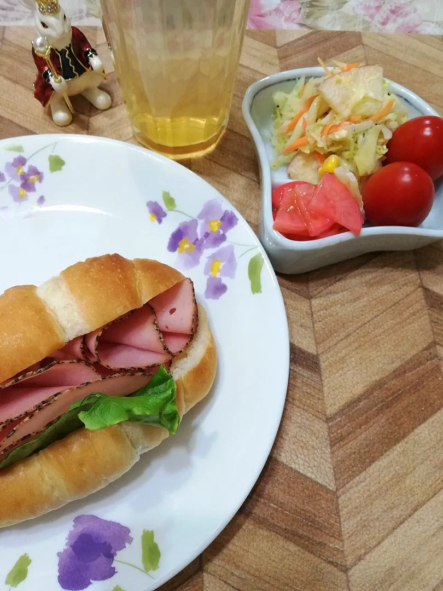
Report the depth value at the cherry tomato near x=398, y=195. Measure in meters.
Roughly 0.244 meters.
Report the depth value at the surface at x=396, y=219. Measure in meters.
Roughly 0.249 meters.
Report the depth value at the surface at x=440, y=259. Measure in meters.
Roughly 0.271 meters.
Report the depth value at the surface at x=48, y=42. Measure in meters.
Roughly 0.249 meters.
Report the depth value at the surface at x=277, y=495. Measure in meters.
Roughly 0.221 meters.
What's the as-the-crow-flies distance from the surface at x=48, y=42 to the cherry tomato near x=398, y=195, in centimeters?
They're about 15.2 centimeters apart.
